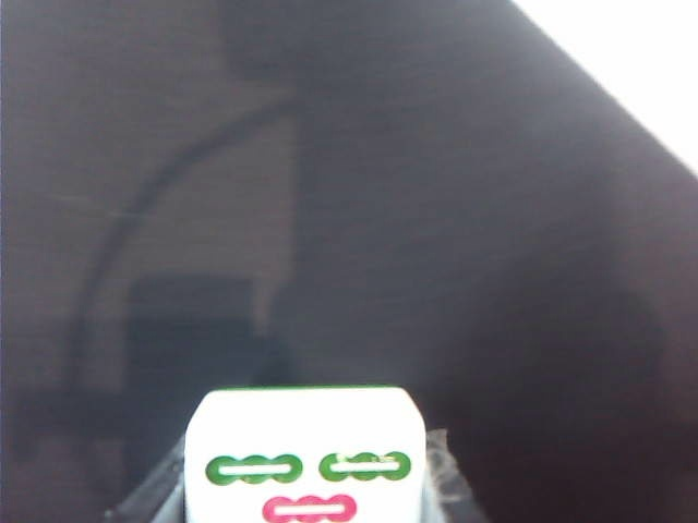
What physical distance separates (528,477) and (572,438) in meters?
0.013

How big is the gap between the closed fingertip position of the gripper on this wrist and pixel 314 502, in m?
0.007

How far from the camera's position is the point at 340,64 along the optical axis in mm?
110

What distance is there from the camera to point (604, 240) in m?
0.108

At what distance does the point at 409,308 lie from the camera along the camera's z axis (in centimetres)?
11.1

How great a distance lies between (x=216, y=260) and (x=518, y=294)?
0.225ft

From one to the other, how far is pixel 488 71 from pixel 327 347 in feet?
0.232

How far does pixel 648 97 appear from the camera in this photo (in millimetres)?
107

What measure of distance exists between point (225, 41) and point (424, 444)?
0.095m

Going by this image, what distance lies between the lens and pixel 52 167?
11.6cm

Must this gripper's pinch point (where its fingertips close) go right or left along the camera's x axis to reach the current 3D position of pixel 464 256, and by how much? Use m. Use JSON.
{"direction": "right", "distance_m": 0.033}

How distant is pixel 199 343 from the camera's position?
11.6 cm

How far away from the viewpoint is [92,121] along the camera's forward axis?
114mm

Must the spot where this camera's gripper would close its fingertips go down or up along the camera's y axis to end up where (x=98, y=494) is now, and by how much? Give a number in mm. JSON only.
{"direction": "down", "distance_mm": 18}

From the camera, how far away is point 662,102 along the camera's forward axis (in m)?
0.107

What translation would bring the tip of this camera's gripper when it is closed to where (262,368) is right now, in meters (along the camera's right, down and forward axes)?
(-0.013, -0.013, 0.020)

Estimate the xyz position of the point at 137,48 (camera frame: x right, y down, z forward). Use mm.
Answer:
(-50, -49, 113)

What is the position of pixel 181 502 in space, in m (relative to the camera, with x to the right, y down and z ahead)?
(-0.030, 0.041, 0.084)

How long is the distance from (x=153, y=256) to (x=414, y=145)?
6.5 cm

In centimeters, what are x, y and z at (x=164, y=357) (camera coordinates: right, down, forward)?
(-4.5, 2.2, 11.6)

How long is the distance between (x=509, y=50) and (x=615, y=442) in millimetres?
89

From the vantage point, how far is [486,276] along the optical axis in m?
0.110
